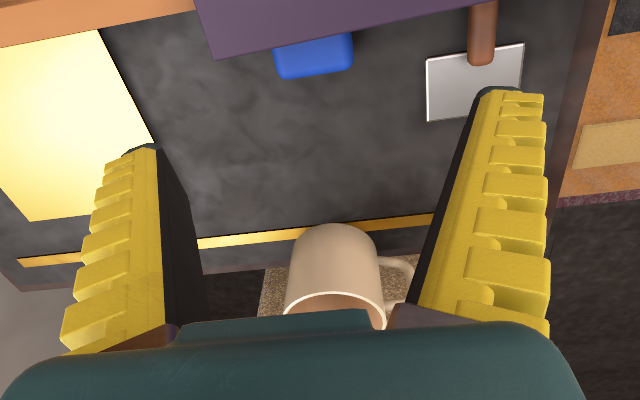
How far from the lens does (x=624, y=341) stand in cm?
187.2

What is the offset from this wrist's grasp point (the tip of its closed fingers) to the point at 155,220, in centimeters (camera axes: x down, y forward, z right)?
(2.3, -3.8, -4.2)

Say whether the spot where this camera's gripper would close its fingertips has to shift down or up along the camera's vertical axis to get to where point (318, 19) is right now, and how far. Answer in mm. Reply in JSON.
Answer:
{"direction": "up", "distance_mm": 87}

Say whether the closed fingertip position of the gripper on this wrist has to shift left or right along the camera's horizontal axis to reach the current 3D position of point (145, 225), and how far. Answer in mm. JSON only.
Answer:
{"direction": "left", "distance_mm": 43}

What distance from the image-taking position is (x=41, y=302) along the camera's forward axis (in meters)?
1.34

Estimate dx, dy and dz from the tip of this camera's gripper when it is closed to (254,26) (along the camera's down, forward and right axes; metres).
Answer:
(-0.083, 0.082, -0.037)

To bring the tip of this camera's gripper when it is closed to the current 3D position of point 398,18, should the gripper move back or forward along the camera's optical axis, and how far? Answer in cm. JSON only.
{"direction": "forward", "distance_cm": 8.7}

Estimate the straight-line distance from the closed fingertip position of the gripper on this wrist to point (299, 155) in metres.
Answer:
0.22

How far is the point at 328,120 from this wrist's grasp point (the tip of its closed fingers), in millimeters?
204

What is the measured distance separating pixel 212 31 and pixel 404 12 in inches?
4.43

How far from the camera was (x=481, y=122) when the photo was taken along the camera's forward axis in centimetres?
10.6

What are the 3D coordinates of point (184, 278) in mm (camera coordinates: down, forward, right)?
(19, 93, -33)

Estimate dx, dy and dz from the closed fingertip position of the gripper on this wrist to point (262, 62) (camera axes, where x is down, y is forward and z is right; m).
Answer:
(-0.093, 0.168, -0.045)

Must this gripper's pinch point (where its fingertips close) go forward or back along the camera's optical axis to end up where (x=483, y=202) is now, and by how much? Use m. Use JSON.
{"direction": "back", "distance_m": 0.059}

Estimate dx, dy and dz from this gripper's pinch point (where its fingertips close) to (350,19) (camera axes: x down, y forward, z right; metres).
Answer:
(-0.088, 0.085, 0.019)

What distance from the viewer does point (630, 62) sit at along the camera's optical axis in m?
1.04

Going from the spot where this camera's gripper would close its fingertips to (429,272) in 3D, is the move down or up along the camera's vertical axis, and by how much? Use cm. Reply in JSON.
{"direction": "down", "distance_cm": 3.1}

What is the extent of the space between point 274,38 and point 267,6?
0.68 inches

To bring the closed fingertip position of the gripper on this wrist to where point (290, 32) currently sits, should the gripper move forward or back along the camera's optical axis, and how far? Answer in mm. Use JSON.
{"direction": "forward", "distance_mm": 86}
